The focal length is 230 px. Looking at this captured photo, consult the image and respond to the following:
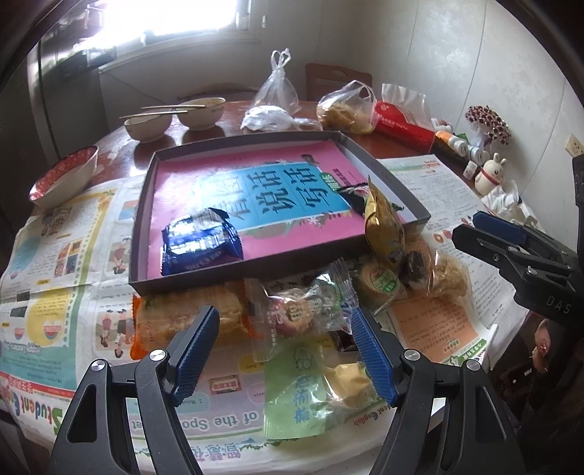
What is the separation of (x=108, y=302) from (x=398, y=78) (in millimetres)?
1371

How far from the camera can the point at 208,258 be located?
0.554ft

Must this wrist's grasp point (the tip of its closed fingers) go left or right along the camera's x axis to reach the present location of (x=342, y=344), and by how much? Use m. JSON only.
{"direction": "right", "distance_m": 0.041}

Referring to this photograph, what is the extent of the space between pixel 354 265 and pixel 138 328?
0.594 feet

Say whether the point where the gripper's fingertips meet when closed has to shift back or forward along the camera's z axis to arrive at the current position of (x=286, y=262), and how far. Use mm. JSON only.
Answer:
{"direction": "forward", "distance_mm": 48}

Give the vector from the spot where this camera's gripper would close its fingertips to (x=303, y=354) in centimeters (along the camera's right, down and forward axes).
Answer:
(1.2, 4.1, 2.3)

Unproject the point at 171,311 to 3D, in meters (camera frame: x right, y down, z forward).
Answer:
(-0.083, 0.044, 0.142)

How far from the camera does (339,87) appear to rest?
1002 millimetres

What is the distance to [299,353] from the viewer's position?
15.3 cm

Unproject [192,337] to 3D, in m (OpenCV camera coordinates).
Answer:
(-0.039, 0.036, 0.083)

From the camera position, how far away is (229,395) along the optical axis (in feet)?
0.43

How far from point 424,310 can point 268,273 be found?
0.16m

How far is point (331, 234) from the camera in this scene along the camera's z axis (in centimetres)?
22.6

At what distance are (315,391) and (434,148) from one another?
65.0cm

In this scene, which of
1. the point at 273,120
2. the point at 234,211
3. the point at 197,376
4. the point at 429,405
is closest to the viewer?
the point at 429,405

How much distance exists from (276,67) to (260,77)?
0.84 m

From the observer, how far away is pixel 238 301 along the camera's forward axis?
5.99 inches

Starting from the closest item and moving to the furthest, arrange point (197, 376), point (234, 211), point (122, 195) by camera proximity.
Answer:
1. point (197, 376)
2. point (234, 211)
3. point (122, 195)

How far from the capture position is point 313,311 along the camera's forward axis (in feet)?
0.46

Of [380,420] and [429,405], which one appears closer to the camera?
[429,405]

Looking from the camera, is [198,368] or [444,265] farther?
[444,265]

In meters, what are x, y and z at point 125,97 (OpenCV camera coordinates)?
(-0.896, -0.841, 0.777)

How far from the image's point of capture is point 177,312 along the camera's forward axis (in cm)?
14.2

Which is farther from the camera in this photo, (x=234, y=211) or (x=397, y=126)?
(x=397, y=126)

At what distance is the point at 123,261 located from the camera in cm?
19.0

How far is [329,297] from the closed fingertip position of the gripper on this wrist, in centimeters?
3.3

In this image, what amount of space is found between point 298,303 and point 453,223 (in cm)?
30.3
